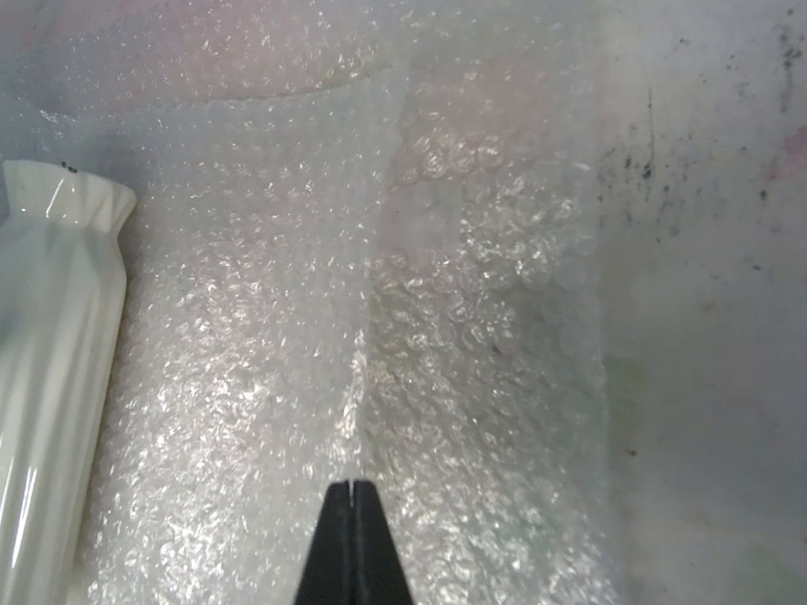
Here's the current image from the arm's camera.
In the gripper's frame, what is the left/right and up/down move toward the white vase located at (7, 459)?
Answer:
5.2 inches to the left, 2.3 inches down
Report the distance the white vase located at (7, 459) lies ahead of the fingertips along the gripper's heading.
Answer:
Roughly 2.2 inches
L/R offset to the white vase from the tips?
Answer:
5.2 inches to the left
